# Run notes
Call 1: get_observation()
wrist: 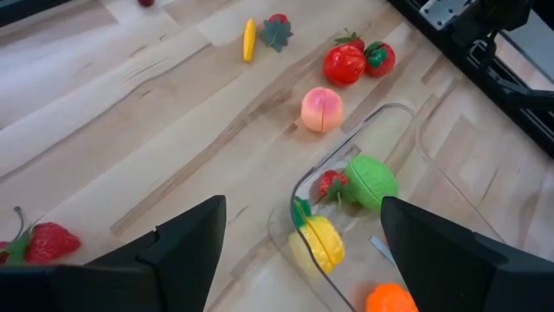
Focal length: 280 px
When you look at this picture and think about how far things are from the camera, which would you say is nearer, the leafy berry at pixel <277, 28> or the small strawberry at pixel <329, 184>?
small strawberry
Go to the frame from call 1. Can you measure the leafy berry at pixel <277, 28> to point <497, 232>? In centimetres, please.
41
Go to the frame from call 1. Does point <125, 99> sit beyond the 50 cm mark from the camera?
no
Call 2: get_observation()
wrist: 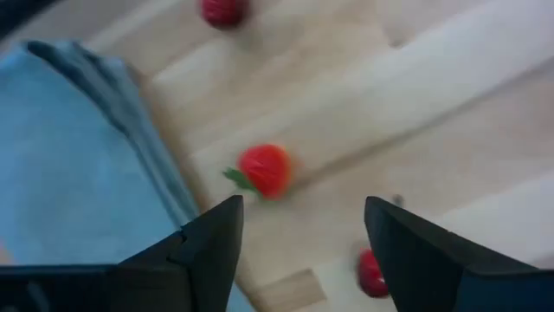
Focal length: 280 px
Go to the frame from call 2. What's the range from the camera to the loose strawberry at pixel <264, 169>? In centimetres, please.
13
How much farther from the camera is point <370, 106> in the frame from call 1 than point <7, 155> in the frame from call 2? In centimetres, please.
25
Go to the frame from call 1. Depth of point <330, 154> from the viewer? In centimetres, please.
35
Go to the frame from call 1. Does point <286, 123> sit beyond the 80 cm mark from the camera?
no
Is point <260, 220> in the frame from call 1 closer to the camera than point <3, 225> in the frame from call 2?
no
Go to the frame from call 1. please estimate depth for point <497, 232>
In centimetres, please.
39
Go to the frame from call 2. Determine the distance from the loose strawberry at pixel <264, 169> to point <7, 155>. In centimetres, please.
13
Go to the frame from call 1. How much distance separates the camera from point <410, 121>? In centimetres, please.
41
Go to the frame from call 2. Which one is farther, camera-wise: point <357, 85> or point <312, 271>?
point <312, 271>
